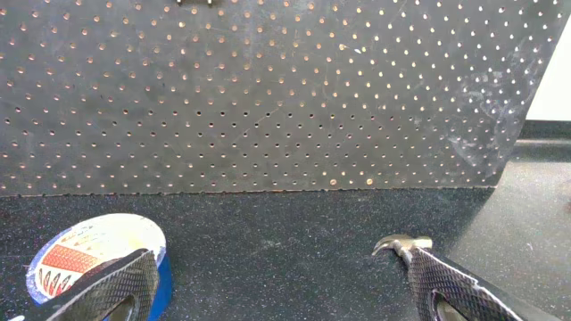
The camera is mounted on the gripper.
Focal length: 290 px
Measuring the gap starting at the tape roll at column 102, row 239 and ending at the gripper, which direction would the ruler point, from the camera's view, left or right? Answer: Right
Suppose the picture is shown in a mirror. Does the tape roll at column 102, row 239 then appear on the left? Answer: No
